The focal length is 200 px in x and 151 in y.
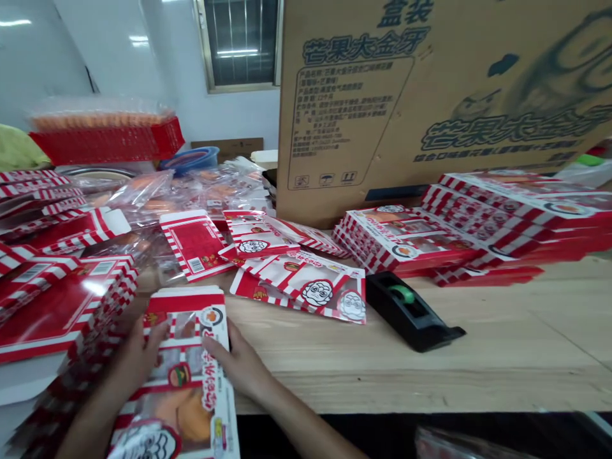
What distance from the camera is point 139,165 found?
638mm

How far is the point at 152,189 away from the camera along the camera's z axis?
459mm

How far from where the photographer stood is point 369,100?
40.1 cm

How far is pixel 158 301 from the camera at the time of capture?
0.280 meters

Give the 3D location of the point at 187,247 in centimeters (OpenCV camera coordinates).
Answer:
(-26.6, 5.6, 40.4)

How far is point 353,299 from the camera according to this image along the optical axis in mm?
407

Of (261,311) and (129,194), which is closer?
(261,311)

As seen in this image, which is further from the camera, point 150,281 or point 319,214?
point 319,214

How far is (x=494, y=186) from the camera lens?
0.456 meters

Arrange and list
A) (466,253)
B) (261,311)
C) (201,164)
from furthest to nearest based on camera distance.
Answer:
(201,164) → (466,253) → (261,311)

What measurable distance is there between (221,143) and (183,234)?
173.0 centimetres

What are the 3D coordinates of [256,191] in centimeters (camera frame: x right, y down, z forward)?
(-18.0, -18.6, 72.7)

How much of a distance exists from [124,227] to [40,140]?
0.603 m

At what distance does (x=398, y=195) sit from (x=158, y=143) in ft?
2.585

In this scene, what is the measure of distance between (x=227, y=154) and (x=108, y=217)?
1.706 metres

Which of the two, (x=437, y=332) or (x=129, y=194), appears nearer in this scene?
(x=437, y=332)

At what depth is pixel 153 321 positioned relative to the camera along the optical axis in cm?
25.5

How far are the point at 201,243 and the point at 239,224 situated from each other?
114mm

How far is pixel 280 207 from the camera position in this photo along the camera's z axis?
0.550 m

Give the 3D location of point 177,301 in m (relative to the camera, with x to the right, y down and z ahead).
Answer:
(-0.212, 0.165, 0.295)

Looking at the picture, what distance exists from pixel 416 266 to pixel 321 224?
265 mm

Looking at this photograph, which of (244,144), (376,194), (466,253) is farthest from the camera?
(244,144)

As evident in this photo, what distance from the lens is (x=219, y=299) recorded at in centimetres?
33.3
